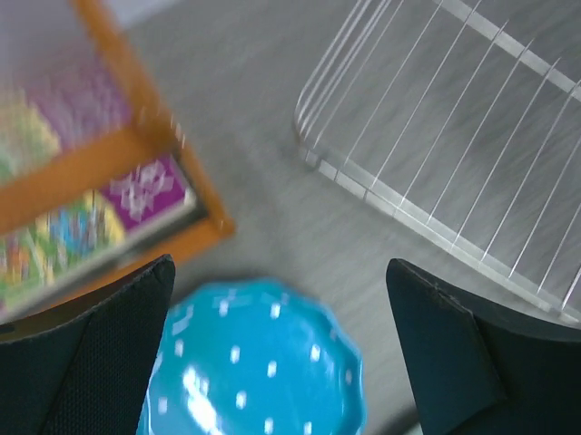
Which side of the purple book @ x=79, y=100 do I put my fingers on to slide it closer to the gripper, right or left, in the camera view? left
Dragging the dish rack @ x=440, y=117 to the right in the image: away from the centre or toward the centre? away from the centre
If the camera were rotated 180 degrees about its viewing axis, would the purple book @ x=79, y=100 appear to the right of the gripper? yes
